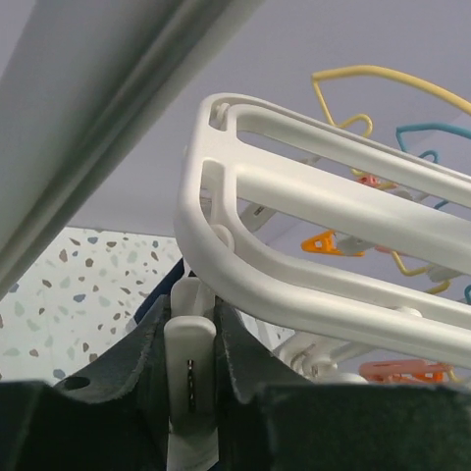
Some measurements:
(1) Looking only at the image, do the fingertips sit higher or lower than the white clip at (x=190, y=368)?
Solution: Higher
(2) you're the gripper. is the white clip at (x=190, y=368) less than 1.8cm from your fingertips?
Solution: No
